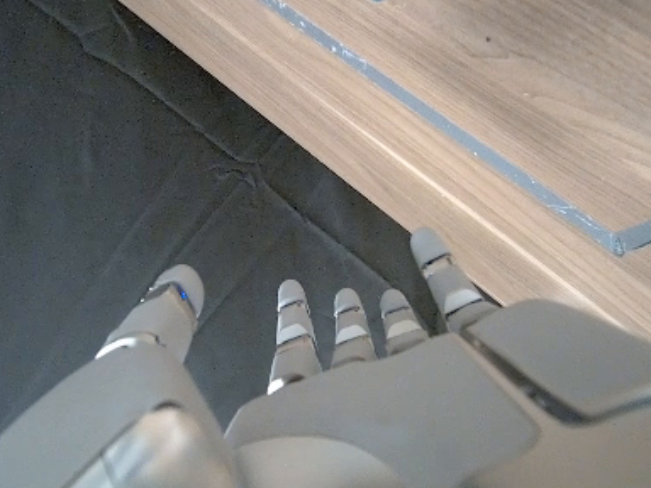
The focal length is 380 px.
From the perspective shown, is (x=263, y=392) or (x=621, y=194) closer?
(x=621, y=194)

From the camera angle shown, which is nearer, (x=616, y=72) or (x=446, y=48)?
(x=616, y=72)

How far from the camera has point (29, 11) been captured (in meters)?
0.738

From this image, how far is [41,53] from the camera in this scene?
712 mm

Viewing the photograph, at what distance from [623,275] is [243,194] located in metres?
0.499

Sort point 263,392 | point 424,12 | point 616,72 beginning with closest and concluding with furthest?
1. point 616,72
2. point 424,12
3. point 263,392

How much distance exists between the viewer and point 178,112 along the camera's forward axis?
66.9 cm

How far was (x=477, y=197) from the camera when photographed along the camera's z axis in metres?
0.383

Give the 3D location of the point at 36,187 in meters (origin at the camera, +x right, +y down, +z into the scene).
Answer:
(-0.527, -0.095, 0.648)

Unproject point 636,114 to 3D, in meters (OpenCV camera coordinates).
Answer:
(0.161, -0.061, 0.218)

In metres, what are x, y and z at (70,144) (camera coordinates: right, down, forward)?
(-0.468, -0.166, 0.662)

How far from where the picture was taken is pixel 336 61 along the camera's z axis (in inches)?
14.52

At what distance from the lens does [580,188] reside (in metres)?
0.284

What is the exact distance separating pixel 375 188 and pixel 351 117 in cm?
13.4

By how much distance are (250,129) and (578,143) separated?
0.515 metres

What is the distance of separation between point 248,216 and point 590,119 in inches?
18.93

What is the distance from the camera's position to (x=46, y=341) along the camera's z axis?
58.3 centimetres

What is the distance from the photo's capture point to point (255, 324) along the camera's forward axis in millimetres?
583

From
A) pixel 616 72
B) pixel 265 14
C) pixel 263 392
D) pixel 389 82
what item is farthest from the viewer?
pixel 263 392

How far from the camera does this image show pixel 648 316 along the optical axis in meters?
0.344

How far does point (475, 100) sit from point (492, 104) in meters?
0.013

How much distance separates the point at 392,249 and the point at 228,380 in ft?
1.049

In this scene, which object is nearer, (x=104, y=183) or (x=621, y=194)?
(x=621, y=194)
